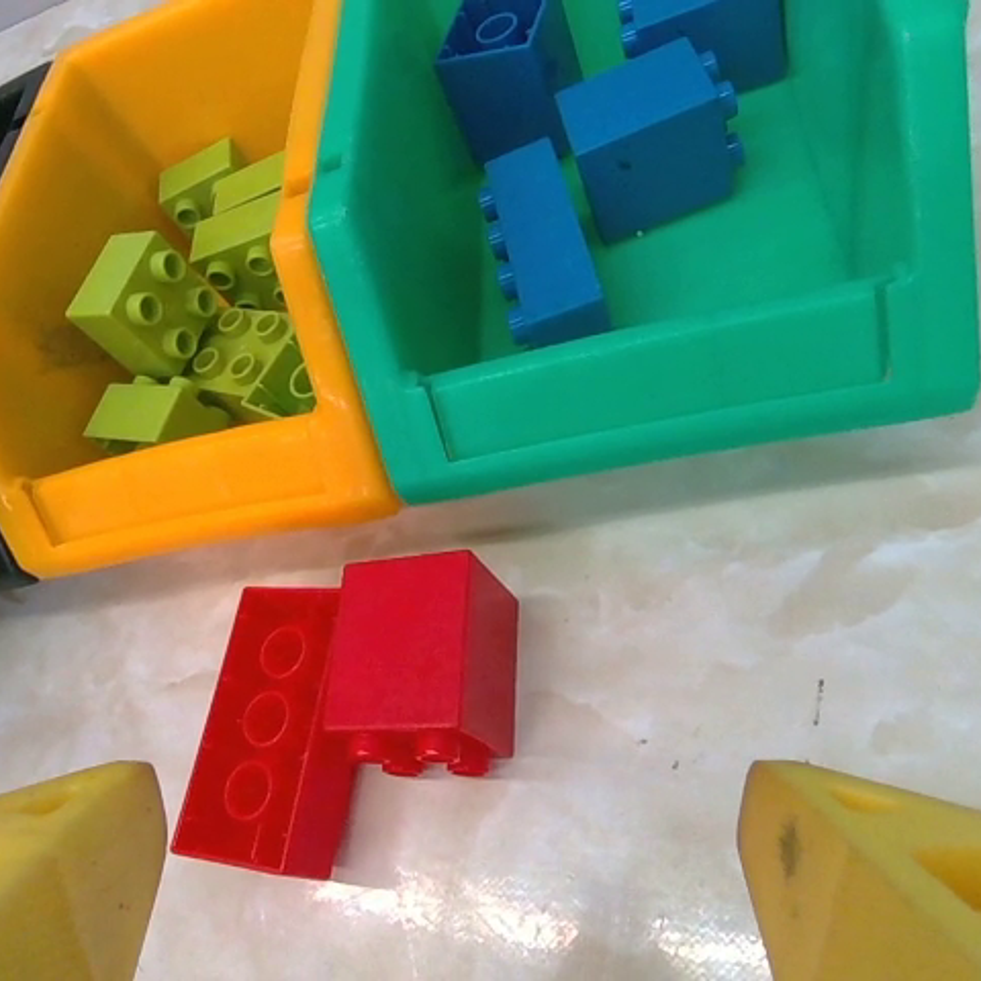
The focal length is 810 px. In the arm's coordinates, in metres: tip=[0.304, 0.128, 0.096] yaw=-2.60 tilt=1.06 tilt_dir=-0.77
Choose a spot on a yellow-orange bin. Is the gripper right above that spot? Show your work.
Yellow-orange bin: at (195, 72)
Going straight down, the gripper lands at: (631, 880)
Gap right in the picture ≈ -0.100 m
Gap up in the picture ≈ 0.247 m
Picture right, in the arm's axes = (cos(yaw), sin(yaw)) = (cos(-2.60), sin(-2.60)) = (-0.857, -0.516)
Picture up, in the arm's axes = (-sin(yaw), cos(yaw)) = (0.516, -0.857)
Move = gap right × picture right + gap up × picture up = -0.100 × (-0.857, -0.516) + 0.247 × (0.516, -0.857) = (0.213, -0.160) m
Target = tip + move = (0.304, 0.128) + (0.213, -0.160) = (0.517, -0.032) m
Length of the move = √(0.213² + (-0.160)²) = 0.266 m
Lined up (within 0.02 m)? 0.266 ≥ 0.02, so no
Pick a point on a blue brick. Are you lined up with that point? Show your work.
Blue brick: at (503, 62)
Going straight down, the gripper lands at: (631, 880)
Gap right in the picture ≈ 0.003 m
Gap up in the picture ≈ 0.209 m
Picture right, in the arm's axes = (cos(yaw), sin(yaw)) = (cos(-2.60), sin(-2.60)) = (-0.857, -0.516)
Picture up, in the arm's axes = (-sin(yaw), cos(yaw)) = (0.516, -0.857)
Move = gap right × picture right + gap up × picture up = 0.003 × (-0.857, -0.516) + 0.209 × (0.516, -0.857) = (0.105, -0.181) m
Target = tip + move = (0.304, 0.128) + (0.105, -0.181) = (0.409, -0.053) m
Length of the move = √(0.105² + (-0.181)²) = 0.209 m
Lined up (within 0.02 m)? 0.209 ≥ 0.02, so no
